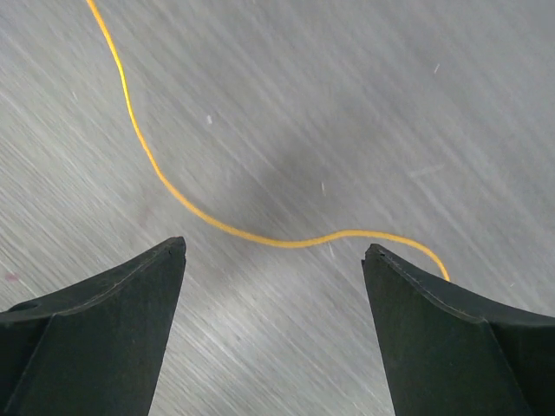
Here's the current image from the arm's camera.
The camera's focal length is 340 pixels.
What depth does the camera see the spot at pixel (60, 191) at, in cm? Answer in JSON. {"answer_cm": 23.5}
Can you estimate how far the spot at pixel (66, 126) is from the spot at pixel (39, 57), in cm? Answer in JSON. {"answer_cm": 4.7}
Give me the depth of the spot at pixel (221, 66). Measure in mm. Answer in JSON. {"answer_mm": 238}
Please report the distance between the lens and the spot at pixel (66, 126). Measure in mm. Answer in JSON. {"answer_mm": 231}
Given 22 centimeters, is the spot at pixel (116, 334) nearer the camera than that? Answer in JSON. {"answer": true}
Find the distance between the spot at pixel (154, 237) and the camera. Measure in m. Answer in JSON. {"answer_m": 0.244}
